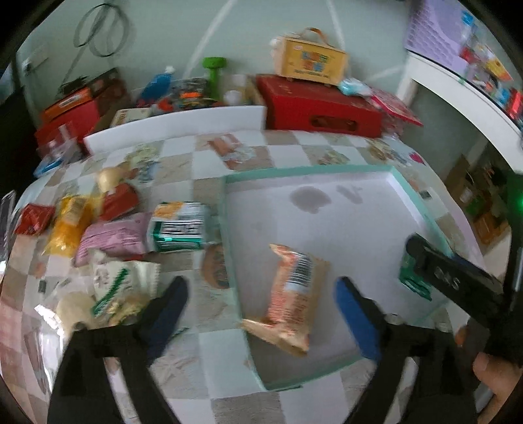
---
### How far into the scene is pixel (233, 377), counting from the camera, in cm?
14.0 centimetres

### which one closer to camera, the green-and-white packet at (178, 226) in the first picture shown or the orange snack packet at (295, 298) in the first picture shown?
the orange snack packet

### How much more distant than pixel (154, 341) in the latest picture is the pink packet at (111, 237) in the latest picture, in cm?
10.5 centimetres

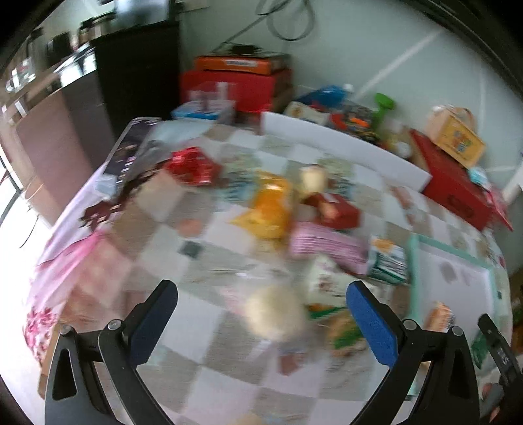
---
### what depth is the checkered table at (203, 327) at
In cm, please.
18.1 centimetres

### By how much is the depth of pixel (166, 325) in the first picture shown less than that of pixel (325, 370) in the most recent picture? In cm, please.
8.5 centimetres

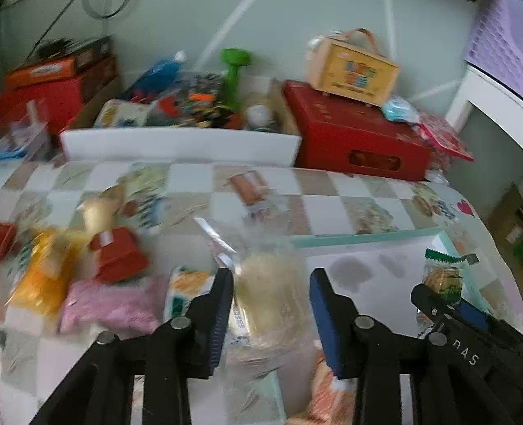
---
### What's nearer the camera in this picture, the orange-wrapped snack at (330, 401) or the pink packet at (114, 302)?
the orange-wrapped snack

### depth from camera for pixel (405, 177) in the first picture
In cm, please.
31.5 centimetres

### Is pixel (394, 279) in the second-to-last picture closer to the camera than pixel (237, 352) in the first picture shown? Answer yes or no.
no

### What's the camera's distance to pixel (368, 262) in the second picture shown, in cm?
21.2 centimetres

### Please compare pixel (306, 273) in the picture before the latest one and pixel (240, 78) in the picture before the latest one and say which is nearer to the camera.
pixel (306, 273) in the picture before the latest one

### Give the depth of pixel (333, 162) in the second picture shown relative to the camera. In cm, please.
35.1 centimetres

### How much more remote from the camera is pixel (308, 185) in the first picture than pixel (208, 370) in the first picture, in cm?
13.5 centimetres

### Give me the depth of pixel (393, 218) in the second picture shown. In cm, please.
28.7 centimetres

